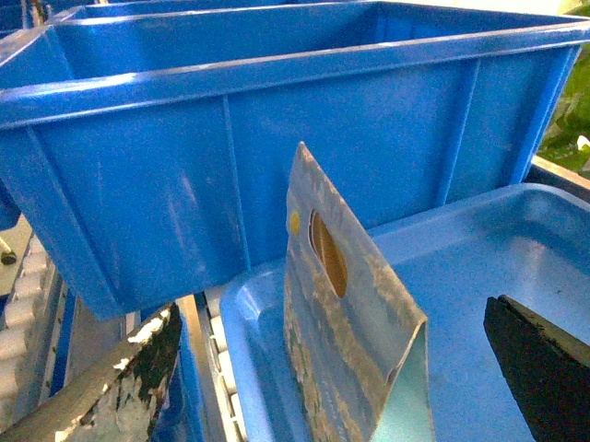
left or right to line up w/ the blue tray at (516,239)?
Right, I think.
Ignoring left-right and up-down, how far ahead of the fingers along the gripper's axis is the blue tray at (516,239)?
Still 8.8 inches.
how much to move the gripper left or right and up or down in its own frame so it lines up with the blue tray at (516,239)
The gripper should go 7.7 inches to the right and 4.7 inches down.
